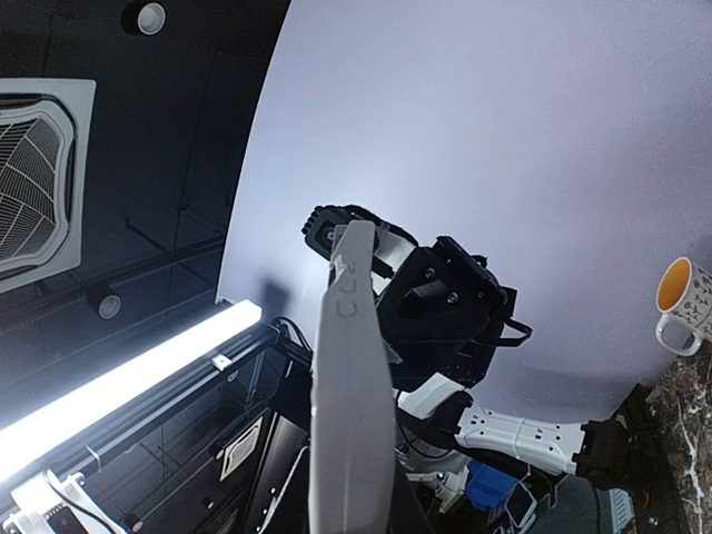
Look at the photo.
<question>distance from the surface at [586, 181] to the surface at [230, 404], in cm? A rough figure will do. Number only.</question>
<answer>502</answer>
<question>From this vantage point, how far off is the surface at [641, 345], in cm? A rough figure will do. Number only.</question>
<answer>53</answer>
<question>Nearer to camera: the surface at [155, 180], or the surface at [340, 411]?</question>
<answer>surface at [340, 411]</answer>
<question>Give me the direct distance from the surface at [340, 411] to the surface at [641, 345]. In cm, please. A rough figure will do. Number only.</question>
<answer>72</answer>
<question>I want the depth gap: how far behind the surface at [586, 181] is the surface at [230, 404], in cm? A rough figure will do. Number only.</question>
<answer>420</answer>
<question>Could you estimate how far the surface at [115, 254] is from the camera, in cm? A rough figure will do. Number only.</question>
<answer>247</answer>
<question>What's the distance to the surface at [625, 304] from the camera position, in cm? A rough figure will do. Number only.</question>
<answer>54</answer>
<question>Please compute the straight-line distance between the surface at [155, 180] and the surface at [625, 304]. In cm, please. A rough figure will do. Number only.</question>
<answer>286</answer>
